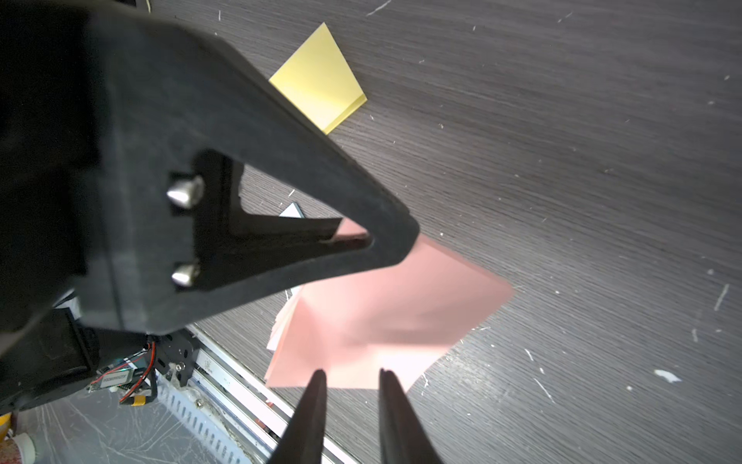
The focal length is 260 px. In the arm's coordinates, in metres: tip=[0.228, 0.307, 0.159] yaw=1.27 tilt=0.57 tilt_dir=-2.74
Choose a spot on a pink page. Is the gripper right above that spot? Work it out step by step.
Pink page: at (387, 318)
Going straight down, the gripper lands at: (377, 356)
Offset right in the picture ≈ 0.007 m
Offset up in the picture ≈ 0.019 m
Picture right, in the arm's axes = (cos(yaw), sin(yaw)) = (cos(1.27), sin(1.27)) = (0.296, 0.955)
Picture up, in the arm's axes = (-sin(yaw), cos(yaw)) = (-0.955, 0.296)
Move = offset right × picture right + offset up × picture up = 0.007 × (0.296, 0.955) + 0.019 × (-0.955, 0.296) = (-0.016, 0.012) m
Goal = tip + move = (0.228, 0.307) + (-0.016, 0.012) = (0.212, 0.319) m
Distance to move = √((-0.016)² + 0.012²) = 0.02000 m
Lined up (within 0.02 m)? 0.02000 ≥ 0.02, so no
